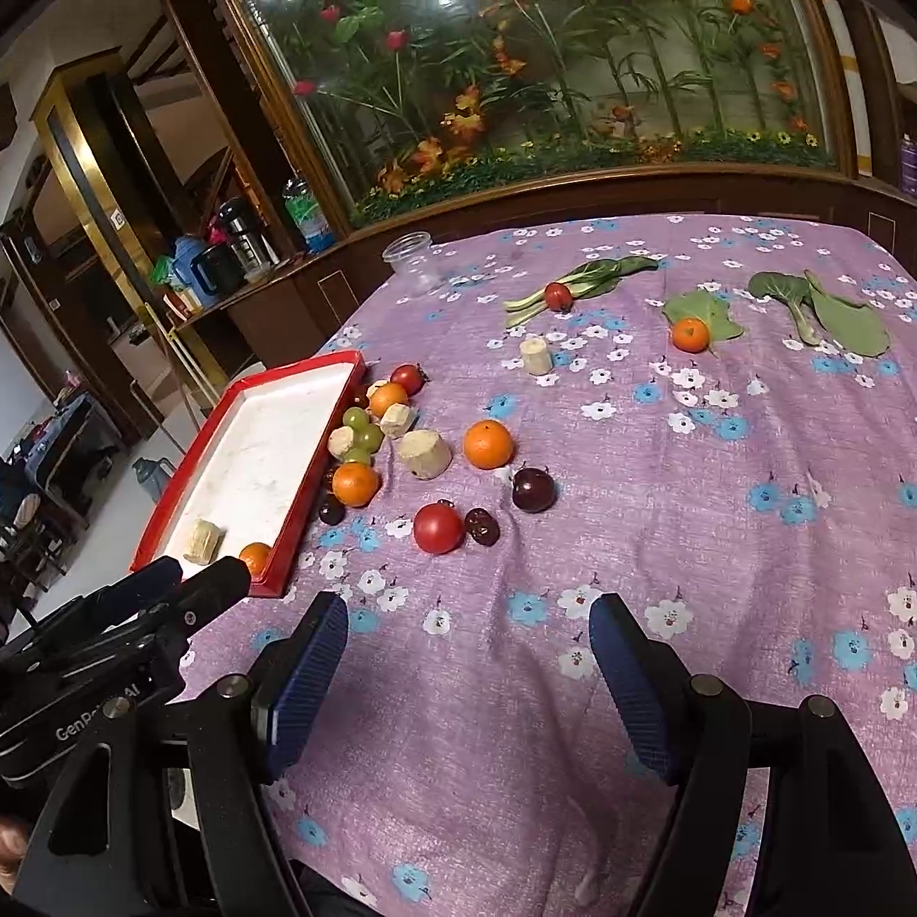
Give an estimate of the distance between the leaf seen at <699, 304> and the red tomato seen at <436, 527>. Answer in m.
0.337 metres
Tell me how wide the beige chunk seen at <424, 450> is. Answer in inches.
1.6 inches
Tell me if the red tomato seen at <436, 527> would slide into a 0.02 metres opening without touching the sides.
No
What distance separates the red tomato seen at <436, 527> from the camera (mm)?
270 millimetres
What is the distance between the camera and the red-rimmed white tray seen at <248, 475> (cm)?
41.5 centimetres
